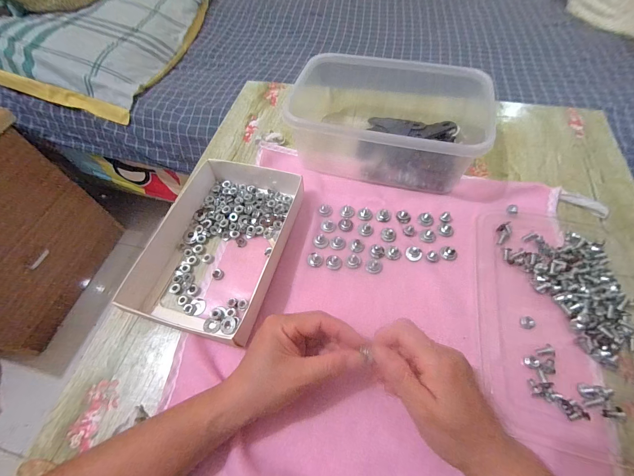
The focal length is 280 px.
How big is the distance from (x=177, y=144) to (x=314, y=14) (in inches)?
25.23

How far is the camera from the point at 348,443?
243mm

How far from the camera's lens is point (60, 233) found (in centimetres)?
71.4

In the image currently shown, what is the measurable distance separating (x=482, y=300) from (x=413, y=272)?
0.240 feet

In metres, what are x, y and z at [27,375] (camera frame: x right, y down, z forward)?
(-0.700, 0.333, 0.681)

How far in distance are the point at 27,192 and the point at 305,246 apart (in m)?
0.753

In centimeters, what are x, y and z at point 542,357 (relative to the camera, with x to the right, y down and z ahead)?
(20.9, 11.1, 26.1)

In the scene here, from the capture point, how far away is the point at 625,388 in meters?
0.255

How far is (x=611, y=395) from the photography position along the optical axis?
0.796ft

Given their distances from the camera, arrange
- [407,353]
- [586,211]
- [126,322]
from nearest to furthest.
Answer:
[407,353], [126,322], [586,211]

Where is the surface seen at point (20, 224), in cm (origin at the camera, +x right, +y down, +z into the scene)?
(-69.0, -3.2, 65.5)

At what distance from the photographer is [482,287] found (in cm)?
30.0

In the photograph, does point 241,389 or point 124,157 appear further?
point 124,157

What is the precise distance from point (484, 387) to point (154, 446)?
0.916 ft

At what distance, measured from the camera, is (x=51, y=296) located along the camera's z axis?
711mm

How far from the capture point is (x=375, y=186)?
38.1cm

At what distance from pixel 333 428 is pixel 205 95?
28.50 inches

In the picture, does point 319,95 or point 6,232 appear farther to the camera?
point 6,232

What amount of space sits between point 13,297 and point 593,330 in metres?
1.039

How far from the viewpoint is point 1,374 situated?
0.643 m

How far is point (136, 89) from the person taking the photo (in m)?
0.683

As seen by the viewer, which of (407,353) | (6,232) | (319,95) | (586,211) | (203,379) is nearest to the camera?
(407,353)

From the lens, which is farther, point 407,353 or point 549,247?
point 549,247
